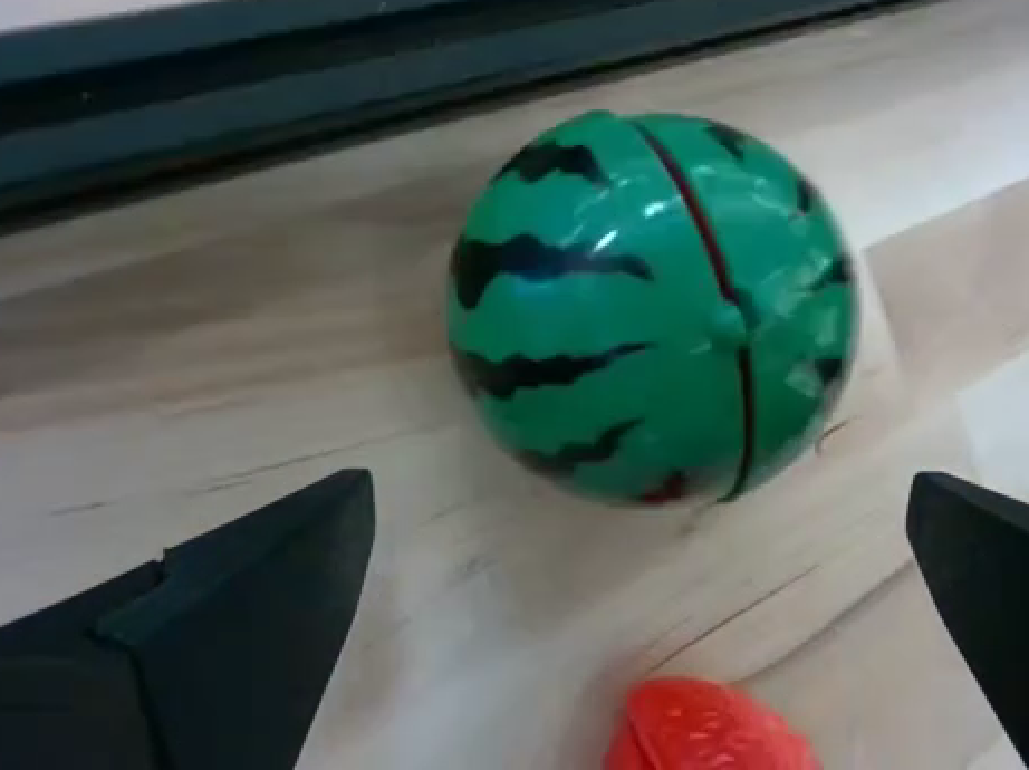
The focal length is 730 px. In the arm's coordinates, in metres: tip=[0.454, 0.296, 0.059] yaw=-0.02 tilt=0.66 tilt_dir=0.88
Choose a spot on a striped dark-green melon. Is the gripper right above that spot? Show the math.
Striped dark-green melon: pixel (655, 302)
Where the gripper would land: (646, 501)
Offset right in the image ~ -0.009 m
Offset up in the image ~ 0.025 m
Image right, in the arm's axes = (cos(yaw), sin(yaw)) = (cos(-0.02), sin(-0.02)) = (1.000, -0.020)
Image up, in the arm's axes = (-sin(yaw), cos(yaw)) = (0.020, 1.000)
Move = offset right * image right + offset up * image up = -0.009 * (1.000, -0.020) + 0.025 * (0.020, 1.000) = (-0.008, 0.025) m
New position = tip + move = (0.454, 0.296) + (-0.008, 0.025) = (0.446, 0.321) m
Distance to move = sqrt((-0.008)**2 + 0.025**2) = 0.026 m
Lined up (within 0.02 m)? 0.026 >= 0.02, so no
